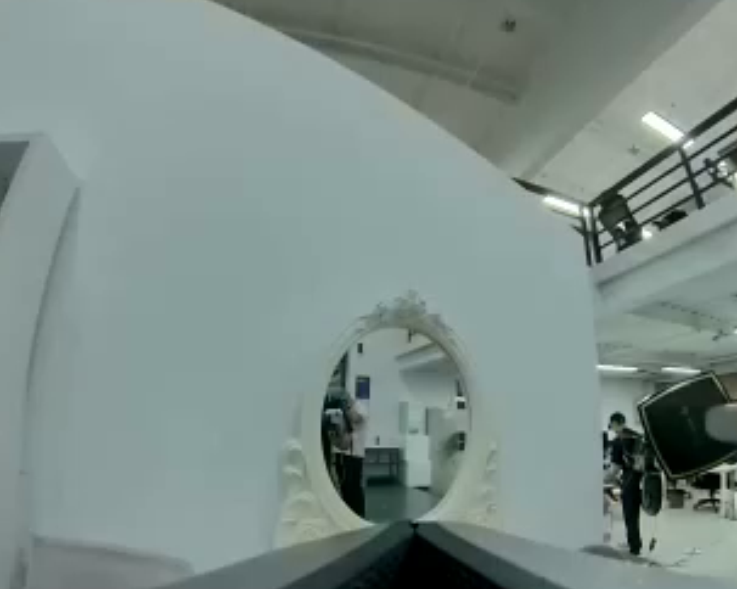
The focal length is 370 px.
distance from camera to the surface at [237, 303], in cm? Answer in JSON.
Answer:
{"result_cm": 103.2}
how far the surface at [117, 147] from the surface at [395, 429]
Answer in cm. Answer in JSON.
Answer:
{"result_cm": 128.3}
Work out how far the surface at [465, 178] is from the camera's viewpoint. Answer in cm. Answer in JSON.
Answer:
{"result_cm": 138.8}
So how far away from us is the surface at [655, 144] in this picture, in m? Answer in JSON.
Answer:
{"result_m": 4.617}
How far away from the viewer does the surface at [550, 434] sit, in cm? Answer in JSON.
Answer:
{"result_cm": 111.4}
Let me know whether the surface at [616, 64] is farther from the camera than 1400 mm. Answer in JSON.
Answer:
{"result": true}
